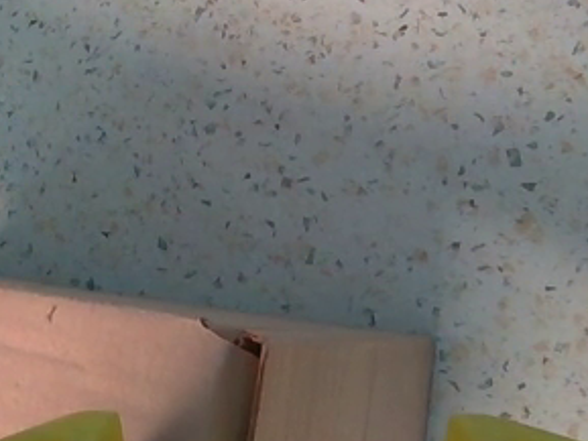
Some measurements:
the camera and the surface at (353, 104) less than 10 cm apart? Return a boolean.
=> False
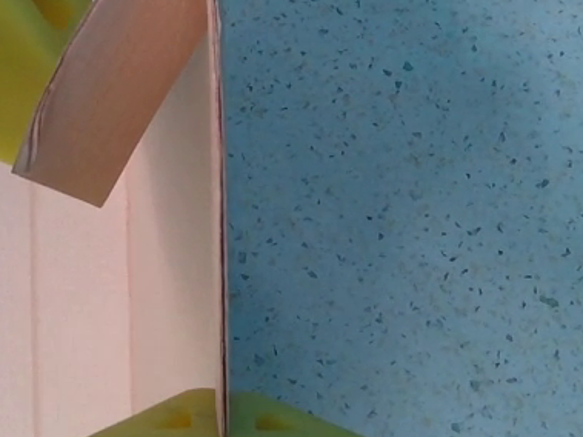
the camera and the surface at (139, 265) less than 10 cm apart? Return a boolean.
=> False
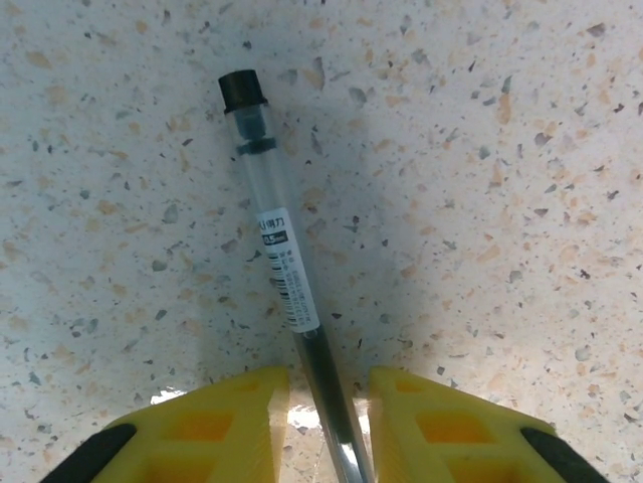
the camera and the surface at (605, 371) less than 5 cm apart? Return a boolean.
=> False
